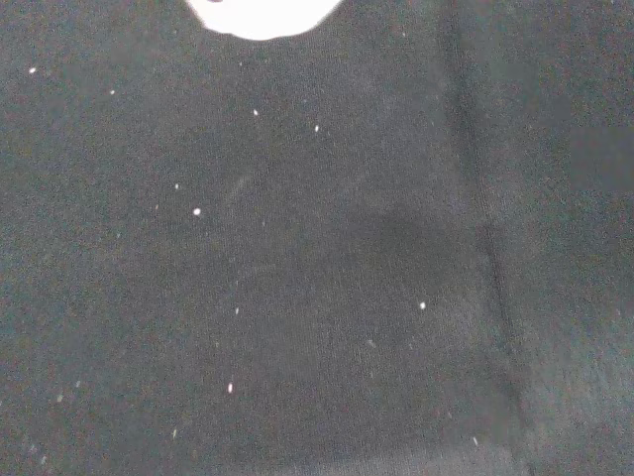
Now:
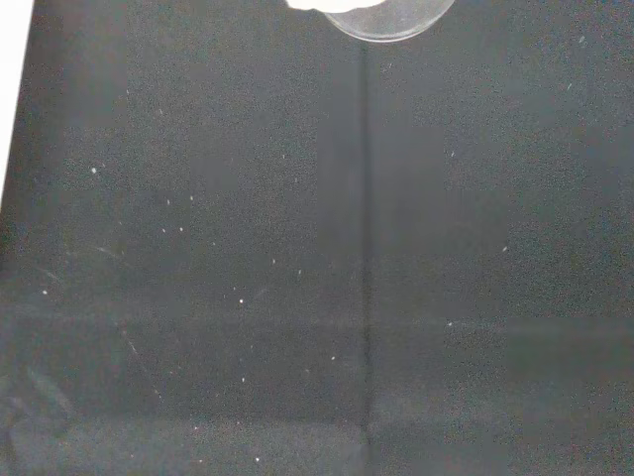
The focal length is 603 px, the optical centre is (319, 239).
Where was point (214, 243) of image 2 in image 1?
[118, 102]
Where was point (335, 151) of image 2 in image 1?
out of view
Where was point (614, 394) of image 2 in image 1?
out of view
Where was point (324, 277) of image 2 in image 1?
[372, 143]
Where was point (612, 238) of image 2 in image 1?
out of view
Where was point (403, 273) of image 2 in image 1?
[540, 109]
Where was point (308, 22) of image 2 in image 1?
out of view
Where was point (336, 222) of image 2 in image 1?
[380, 20]
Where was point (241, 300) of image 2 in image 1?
[200, 220]
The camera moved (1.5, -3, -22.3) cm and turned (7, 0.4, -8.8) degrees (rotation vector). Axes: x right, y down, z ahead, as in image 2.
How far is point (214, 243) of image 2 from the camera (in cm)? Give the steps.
In image 1: (118, 102)
Lens distortion: small
With the camera's turn undone = (118, 102) rotated by (-7, -0.4, 8.8) degrees = (135, 149)
Disparity in y = 149 - 243 = -94 px
Pixels from centre = 149 - 239 = -90 px
Depth = (focal length * move down - pixels from centre * move ahead) / disparity = (603 * (-3) - (-90) * (-22.3)) / (-94) = (-1809 - 2007) / (-94) = -3816 / (-94) = 40.6 cm
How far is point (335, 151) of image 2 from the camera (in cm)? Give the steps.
In image 1: out of view, so can't triangulate
Depth ≈ 43.3 cm
